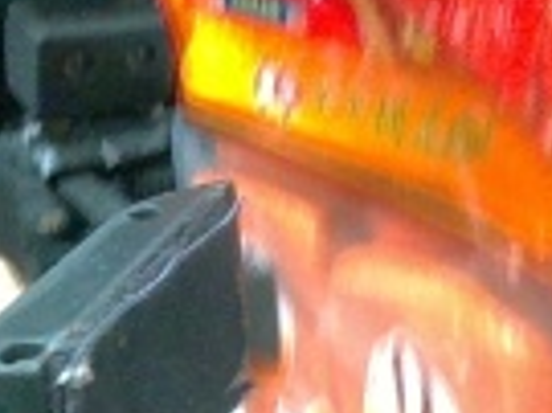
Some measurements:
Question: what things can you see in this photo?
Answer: there's a dark gripper finger, some dark mechanical parts and a blurry, shiny red and orange surface that looks like packaging.

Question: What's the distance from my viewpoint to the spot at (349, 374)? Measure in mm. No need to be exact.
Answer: That's 184 millimetres.

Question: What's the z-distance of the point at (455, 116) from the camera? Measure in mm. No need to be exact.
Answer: It's about 149 millimetres away.

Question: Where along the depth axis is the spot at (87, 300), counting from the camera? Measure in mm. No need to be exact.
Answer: Close to 77 millimetres.

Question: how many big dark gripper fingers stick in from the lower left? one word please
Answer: one

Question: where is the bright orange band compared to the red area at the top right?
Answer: the orange band is just under the red area.

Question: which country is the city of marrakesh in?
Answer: morocco

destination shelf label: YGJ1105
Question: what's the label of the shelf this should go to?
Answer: it should go to the shelf labelled YGJ1105.

